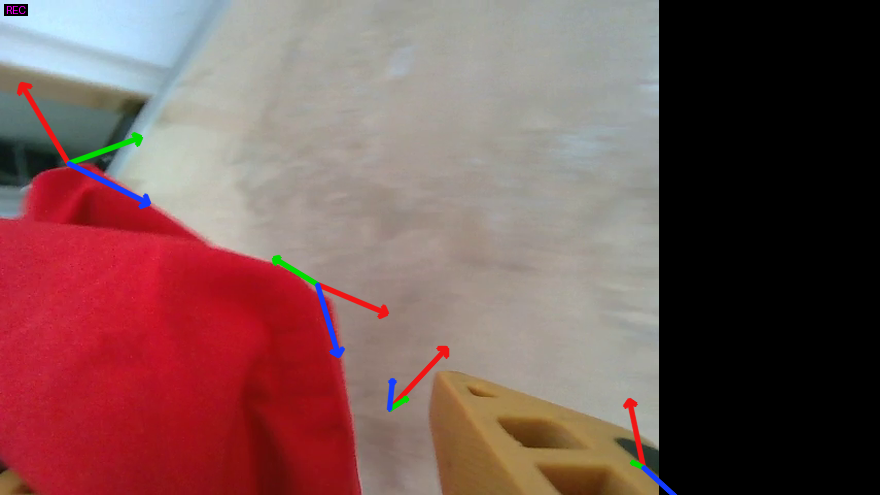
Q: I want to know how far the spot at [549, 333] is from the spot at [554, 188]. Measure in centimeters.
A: Around 5.7 centimeters.
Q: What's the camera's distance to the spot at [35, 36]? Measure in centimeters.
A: It's roughly 46.5 centimeters from the lens.
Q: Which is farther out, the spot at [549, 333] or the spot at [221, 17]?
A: The spot at [221, 17] is further away.
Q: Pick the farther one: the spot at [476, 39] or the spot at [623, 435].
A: The spot at [476, 39].
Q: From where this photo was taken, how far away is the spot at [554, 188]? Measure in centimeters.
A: It's roughly 15.6 centimeters from the lens.
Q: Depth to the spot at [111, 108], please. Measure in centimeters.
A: Depth: 60.5 centimeters.
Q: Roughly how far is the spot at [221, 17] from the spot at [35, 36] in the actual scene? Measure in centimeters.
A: Looks like 27.2 centimeters.
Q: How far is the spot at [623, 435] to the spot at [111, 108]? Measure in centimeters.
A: My estimate is 69.6 centimeters.
